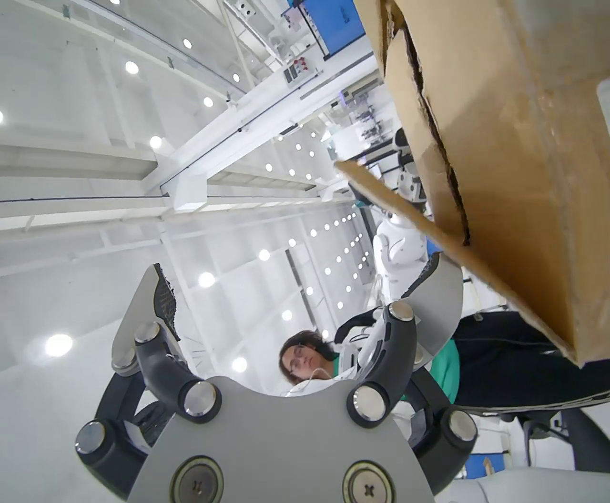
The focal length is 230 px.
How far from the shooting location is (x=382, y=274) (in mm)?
538

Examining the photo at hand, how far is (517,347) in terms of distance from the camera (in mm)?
659

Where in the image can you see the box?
(515, 167)

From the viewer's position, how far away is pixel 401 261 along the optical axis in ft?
1.661

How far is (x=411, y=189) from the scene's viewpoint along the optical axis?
1.401ft

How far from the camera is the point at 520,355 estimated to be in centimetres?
64.3
